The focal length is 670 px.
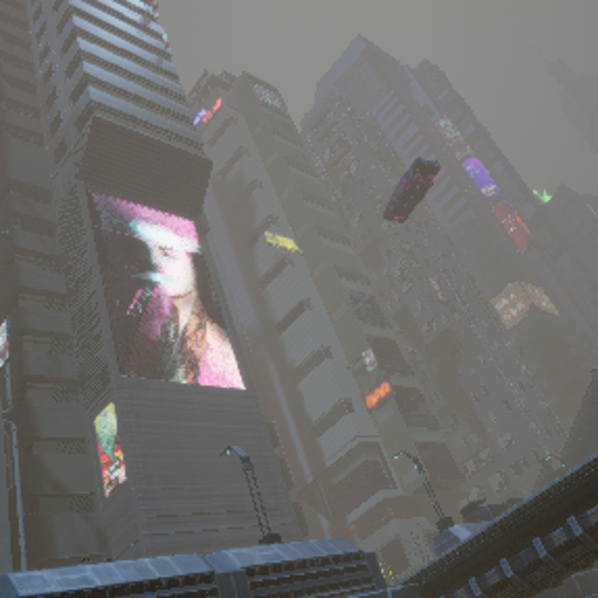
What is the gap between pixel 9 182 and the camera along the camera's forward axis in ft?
146

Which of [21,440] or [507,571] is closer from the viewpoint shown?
[507,571]

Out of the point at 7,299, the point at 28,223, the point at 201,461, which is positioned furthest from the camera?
the point at 28,223

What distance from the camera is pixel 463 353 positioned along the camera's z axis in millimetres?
76559

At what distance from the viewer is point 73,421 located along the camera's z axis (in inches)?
1415

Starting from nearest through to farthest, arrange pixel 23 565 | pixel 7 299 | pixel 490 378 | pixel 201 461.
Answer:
pixel 23 565 < pixel 201 461 < pixel 7 299 < pixel 490 378

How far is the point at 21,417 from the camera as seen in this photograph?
34.3 metres

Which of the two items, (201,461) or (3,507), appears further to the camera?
(201,461)

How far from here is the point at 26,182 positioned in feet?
148

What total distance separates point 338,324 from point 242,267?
48.7 feet

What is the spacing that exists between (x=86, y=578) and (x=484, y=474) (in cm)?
6190

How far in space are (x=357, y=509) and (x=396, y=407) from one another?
9.37m

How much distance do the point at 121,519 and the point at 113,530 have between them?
31.5 inches

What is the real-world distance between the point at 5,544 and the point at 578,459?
3409cm

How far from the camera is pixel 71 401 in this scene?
122ft

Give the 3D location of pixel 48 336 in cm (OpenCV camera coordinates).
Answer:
(-1369, 193, 3891)

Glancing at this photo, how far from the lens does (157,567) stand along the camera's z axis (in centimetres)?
1821

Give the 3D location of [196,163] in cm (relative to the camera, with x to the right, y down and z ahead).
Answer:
(-717, -999, 4880)

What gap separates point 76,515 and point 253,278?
4415cm

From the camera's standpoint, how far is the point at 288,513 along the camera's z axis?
121 ft

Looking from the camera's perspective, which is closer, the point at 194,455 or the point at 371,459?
the point at 194,455

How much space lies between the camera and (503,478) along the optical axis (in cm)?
7043

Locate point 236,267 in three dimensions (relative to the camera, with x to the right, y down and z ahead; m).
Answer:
(-6.77, -3.84, 77.50)
